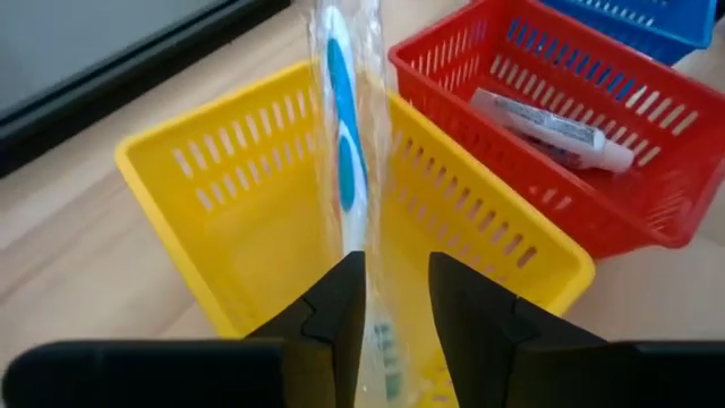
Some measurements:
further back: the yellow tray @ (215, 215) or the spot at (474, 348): the yellow tray @ (215, 215)
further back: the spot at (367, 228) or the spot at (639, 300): the spot at (639, 300)
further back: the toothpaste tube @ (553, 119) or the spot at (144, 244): the toothpaste tube @ (553, 119)
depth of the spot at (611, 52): 20.6cm
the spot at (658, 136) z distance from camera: 21.0cm
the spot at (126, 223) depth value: 18.4cm
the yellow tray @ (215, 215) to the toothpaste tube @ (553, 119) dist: 19.2cm
